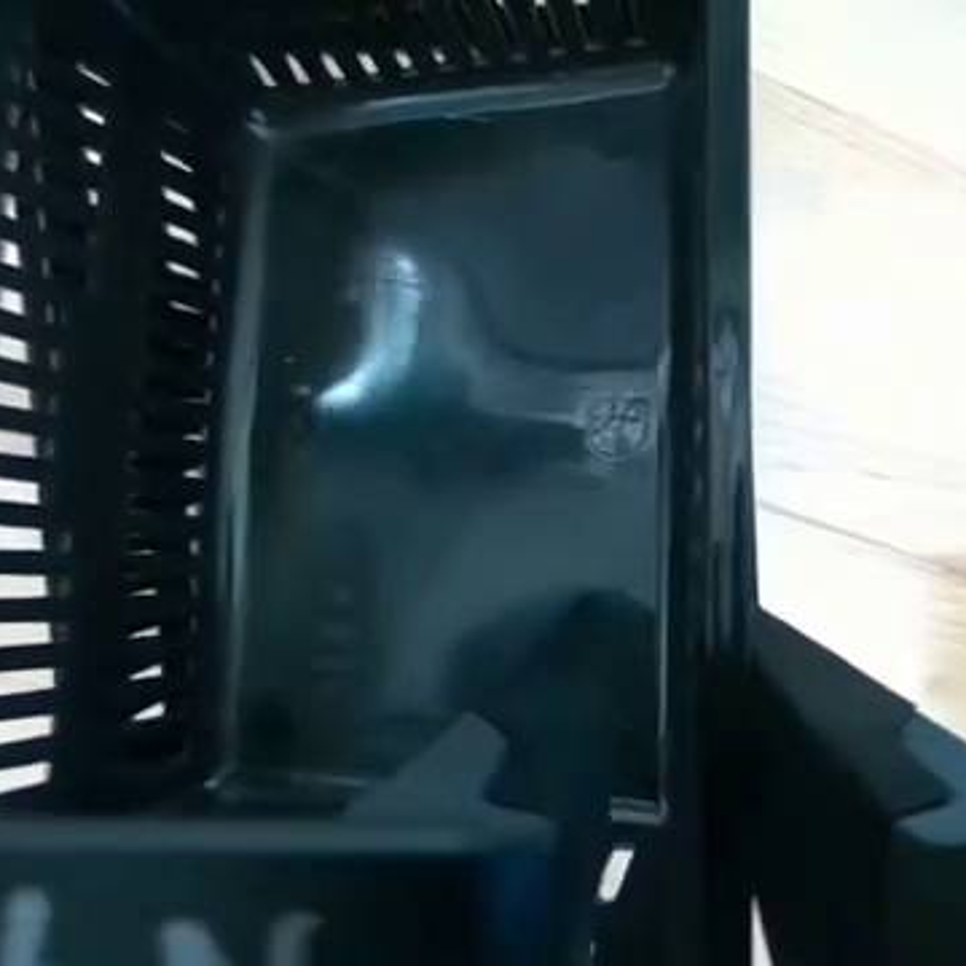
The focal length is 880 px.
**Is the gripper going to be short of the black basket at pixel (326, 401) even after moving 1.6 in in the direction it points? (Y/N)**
Y

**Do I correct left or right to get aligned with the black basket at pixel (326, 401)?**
Left, that's it.

